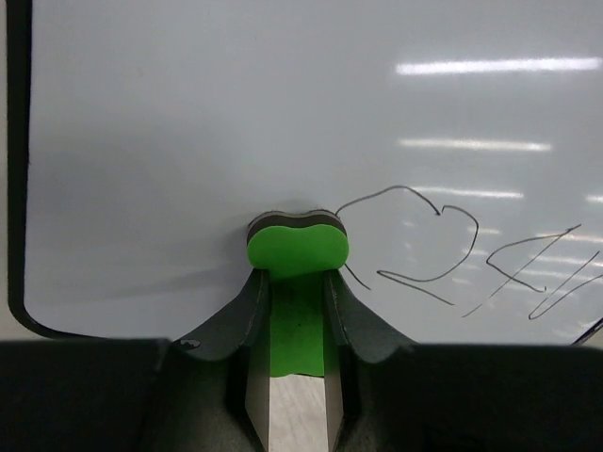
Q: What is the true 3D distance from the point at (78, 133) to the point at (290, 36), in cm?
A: It comes to 7.0 cm.
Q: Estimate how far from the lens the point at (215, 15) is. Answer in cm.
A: The point at (215, 15) sits about 9.9 cm away.
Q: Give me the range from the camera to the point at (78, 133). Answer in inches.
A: Somewhere near 4.4 in.
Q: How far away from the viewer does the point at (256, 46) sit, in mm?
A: Roughly 105 mm from the viewpoint.
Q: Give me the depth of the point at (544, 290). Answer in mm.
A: The camera is 188 mm from the point at (544, 290).
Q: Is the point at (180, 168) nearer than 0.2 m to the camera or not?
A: Yes
